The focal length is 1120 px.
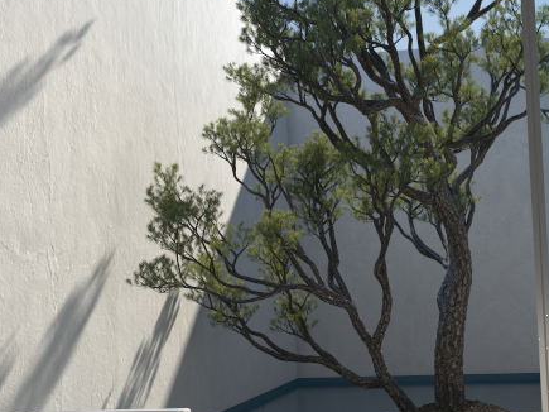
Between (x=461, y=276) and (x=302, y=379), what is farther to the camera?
(x=302, y=379)

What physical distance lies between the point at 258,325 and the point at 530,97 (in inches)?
210

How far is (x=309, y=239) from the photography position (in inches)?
379

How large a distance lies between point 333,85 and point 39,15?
5.79 feet

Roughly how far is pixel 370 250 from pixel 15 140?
4.92 m

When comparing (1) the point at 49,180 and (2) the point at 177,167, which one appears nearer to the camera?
(1) the point at 49,180

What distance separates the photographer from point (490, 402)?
7.71 metres

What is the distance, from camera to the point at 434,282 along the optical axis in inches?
367

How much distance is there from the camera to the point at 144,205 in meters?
6.43

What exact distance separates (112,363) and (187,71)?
7.19ft

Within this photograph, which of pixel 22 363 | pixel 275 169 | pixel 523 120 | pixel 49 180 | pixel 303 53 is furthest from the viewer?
pixel 523 120

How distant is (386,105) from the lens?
19.5ft

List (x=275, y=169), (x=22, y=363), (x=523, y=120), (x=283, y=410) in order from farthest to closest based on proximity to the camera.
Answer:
(x=523, y=120) > (x=283, y=410) > (x=275, y=169) > (x=22, y=363)

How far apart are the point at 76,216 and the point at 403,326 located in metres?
4.43

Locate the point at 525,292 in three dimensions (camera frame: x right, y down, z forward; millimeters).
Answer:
(2073, 714, 9115)

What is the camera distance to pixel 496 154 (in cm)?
922

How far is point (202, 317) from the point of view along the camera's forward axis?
23.9ft

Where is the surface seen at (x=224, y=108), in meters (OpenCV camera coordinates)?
(-0.36, -0.70, 7.98)

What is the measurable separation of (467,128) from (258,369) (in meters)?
2.81

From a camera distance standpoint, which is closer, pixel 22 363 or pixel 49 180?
pixel 22 363

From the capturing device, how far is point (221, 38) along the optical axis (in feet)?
26.3

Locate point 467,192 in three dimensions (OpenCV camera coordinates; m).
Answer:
(1.16, -0.08, 6.63)

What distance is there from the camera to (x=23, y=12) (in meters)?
5.15
